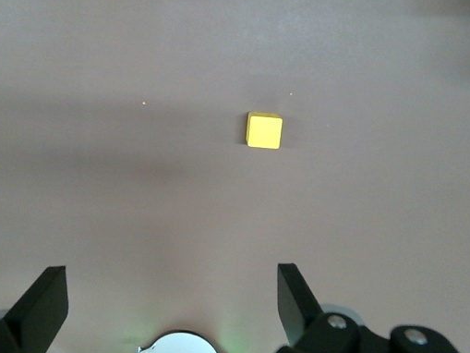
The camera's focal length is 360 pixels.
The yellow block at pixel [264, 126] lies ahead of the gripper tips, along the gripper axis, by forty centimetres.
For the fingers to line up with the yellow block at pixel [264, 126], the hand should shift twelve centimetres to the right.
